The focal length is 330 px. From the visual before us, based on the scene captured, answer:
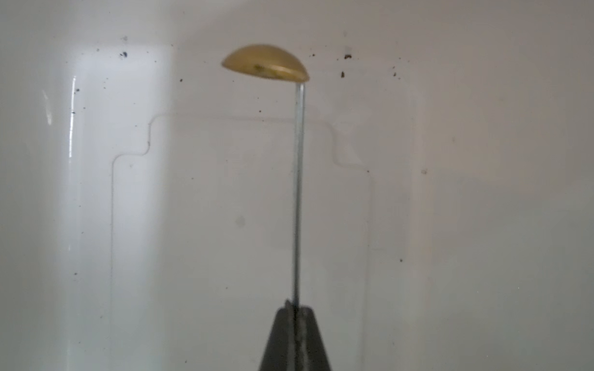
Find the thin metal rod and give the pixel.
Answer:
(298, 186)

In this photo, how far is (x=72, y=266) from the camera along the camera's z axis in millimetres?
181

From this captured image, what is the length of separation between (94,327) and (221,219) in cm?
9.0

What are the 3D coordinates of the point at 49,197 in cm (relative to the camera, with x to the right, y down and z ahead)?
(-13.2, 0.5, 17.7)

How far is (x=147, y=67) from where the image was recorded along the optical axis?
0.162 metres

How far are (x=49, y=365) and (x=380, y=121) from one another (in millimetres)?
217

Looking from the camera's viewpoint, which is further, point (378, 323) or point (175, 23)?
point (378, 323)

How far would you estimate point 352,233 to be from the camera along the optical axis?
0.558 ft

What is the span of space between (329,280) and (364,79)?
9.7 cm

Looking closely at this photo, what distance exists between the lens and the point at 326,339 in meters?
0.181

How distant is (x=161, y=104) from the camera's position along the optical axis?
0.165 metres

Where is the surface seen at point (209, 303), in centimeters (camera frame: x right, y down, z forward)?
(-4.6, 5.7, 18.2)

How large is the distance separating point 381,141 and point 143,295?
0.147 meters

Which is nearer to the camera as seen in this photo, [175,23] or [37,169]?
[175,23]

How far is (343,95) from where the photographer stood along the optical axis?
158 millimetres

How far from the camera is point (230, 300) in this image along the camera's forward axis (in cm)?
18.1

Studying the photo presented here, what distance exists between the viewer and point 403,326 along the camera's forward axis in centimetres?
17.9
